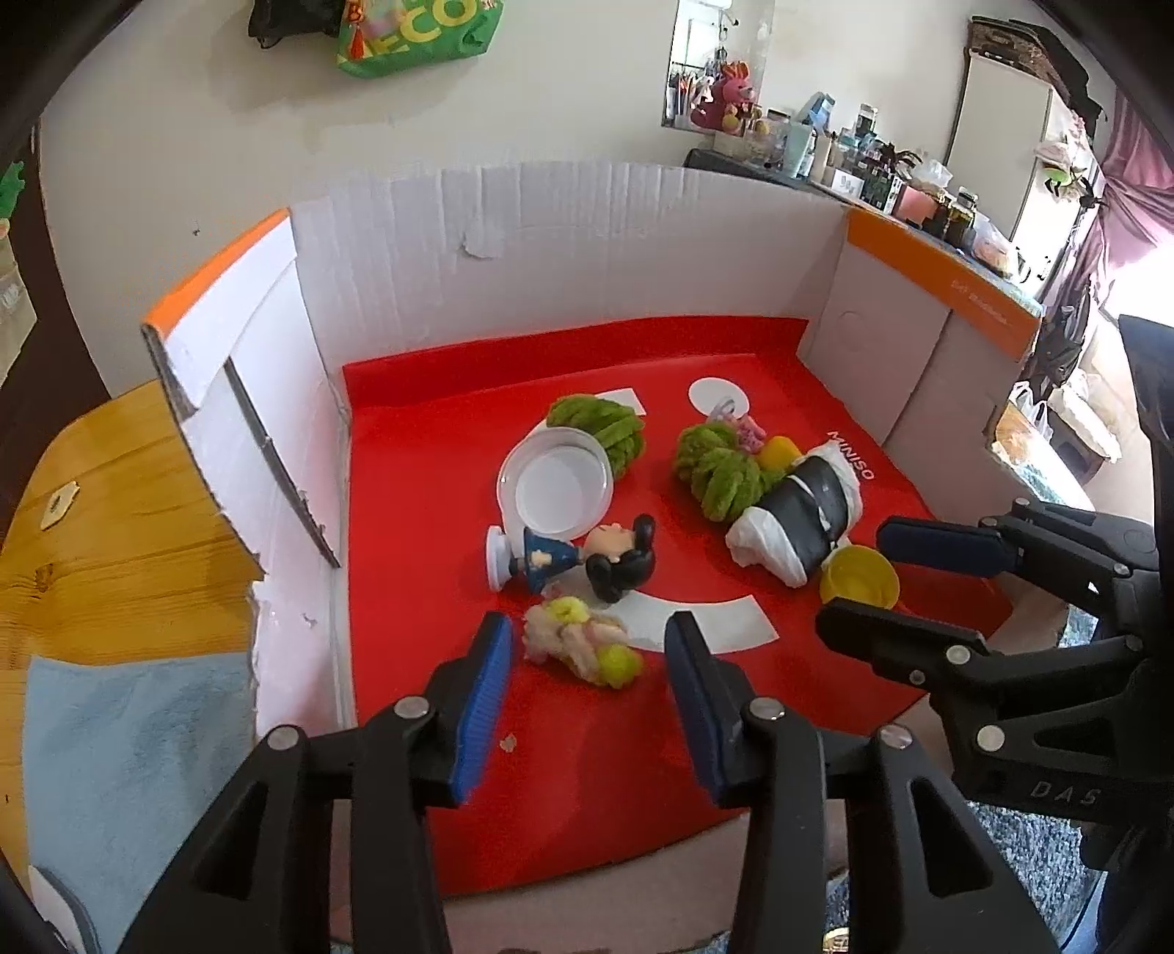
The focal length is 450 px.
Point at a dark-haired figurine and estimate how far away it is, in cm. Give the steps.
Pixel: (617, 558)
Edge pixels: (487, 571), (654, 557)
Size in pixels = sqrt((654 - 487)^2 + (571 - 557)^2) = 168 px
Actual size: about 5.1 cm
Depth = focal length * actual size / size in pixels = 450 * 5.1 / 168 = 13.7 cm
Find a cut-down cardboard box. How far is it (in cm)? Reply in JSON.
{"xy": [368, 269], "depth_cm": 14.8}
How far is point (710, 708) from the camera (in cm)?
7.8
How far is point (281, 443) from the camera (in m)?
0.111
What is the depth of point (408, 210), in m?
0.138
